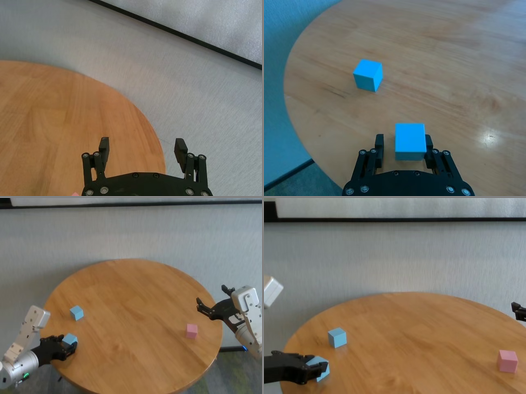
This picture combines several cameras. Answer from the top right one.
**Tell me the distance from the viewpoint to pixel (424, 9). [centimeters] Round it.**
38

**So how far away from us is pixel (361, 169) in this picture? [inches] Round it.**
5

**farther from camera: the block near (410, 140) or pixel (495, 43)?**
pixel (495, 43)

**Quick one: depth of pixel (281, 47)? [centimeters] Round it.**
42

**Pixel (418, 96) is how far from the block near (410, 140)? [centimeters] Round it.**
9

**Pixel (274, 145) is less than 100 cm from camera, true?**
yes

